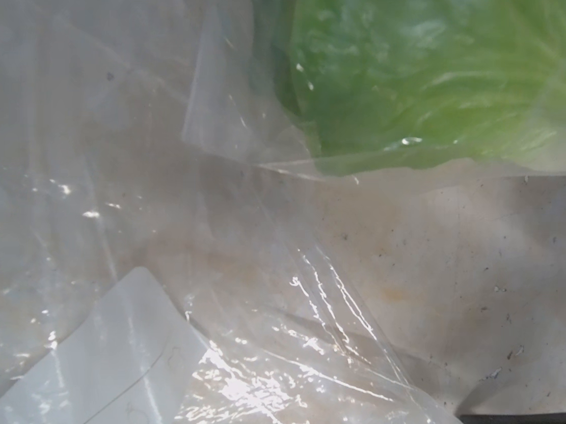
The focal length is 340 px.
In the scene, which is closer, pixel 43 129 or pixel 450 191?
pixel 43 129

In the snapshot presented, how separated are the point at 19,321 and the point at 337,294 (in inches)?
5.05

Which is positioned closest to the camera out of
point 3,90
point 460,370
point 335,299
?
point 3,90

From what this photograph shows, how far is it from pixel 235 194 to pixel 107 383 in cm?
8.9

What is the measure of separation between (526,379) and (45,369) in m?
0.260

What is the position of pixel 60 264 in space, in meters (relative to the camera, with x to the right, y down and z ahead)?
(-0.083, 0.019, 0.133)

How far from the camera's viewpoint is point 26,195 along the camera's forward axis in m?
0.130

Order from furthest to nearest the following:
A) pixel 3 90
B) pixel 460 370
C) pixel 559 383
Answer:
pixel 559 383 → pixel 460 370 → pixel 3 90

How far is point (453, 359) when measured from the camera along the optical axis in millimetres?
184

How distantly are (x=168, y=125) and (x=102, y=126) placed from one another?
0.023 m

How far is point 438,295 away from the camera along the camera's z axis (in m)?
0.179

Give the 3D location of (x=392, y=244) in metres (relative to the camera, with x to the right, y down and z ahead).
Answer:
(0.056, 0.016, 0.169)

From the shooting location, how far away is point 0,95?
0.127 metres

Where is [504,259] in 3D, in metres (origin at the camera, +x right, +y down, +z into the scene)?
(0.129, 0.026, 0.188)

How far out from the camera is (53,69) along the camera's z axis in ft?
0.431

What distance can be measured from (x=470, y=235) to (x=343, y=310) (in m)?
0.082

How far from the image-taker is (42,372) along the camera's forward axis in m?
0.133

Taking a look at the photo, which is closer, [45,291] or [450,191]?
[45,291]

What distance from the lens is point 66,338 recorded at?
13.5 centimetres

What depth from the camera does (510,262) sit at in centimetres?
18.9

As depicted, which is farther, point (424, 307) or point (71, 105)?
point (424, 307)

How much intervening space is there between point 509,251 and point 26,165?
232 millimetres

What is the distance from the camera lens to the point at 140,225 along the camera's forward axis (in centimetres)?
14.0
